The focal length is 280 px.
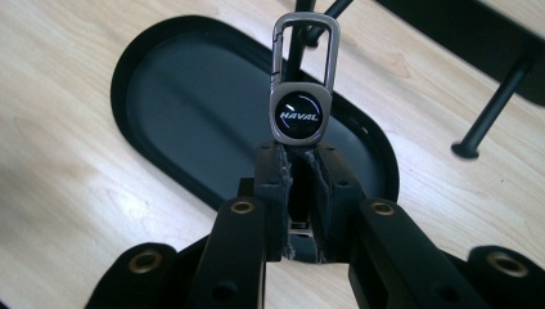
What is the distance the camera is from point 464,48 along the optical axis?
0.108 metres

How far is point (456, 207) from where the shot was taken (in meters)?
0.280

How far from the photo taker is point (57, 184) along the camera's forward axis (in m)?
0.281

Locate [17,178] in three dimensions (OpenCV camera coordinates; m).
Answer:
(-0.259, 0.024, 0.282)

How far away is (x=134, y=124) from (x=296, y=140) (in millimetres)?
248

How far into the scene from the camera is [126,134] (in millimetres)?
275

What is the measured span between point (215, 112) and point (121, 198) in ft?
0.420

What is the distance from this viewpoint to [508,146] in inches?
11.41

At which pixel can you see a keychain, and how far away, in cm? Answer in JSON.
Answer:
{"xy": [302, 112], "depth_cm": 9.0}

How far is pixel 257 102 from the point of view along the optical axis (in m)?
0.291

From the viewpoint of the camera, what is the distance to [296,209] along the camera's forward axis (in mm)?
94

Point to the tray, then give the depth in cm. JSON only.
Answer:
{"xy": [160, 97], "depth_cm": 29.2}

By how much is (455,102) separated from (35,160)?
44.3 cm

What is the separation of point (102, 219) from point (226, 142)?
0.477 ft

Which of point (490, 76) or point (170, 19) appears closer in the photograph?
point (490, 76)

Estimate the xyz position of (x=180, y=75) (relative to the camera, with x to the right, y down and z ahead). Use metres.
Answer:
(-0.097, -0.083, 0.295)

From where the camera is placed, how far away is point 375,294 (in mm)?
63

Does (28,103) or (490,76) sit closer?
(490,76)
